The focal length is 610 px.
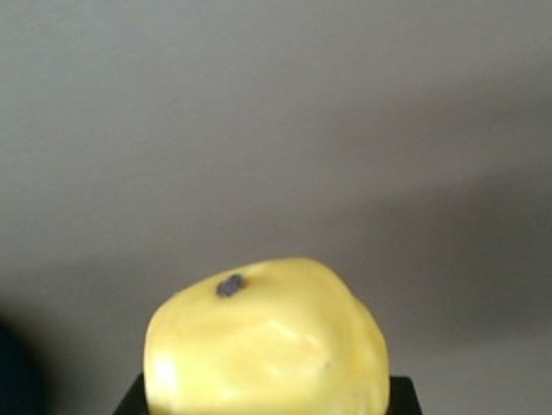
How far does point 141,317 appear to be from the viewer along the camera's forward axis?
0.349 metres

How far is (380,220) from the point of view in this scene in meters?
0.312

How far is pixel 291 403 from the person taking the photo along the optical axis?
5.21 inches

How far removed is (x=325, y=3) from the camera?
28.7 centimetres

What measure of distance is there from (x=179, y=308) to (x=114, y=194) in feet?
0.654

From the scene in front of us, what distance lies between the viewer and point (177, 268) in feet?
1.104

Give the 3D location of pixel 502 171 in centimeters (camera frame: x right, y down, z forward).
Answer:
(11.2, -1.8, 29.6)

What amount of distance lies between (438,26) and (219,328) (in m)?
0.205

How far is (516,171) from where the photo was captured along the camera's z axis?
295 millimetres

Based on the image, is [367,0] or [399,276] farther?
[399,276]

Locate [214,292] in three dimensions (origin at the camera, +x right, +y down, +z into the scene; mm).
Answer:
(-14, 19, 144)

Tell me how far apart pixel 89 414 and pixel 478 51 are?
0.974 feet

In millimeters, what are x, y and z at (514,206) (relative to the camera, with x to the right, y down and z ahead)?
(120, 0, 300)

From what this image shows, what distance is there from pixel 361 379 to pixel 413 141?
183 millimetres

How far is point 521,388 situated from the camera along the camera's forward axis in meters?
0.326

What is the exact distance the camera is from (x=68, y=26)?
1.015 feet

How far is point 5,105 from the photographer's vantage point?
1.069ft

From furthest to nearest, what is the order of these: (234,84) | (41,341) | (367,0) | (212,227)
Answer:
1. (41,341)
2. (212,227)
3. (234,84)
4. (367,0)

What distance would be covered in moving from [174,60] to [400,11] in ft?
0.372

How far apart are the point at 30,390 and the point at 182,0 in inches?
9.15

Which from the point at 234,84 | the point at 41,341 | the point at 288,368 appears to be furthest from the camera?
the point at 41,341

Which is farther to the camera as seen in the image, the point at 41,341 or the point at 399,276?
the point at 41,341
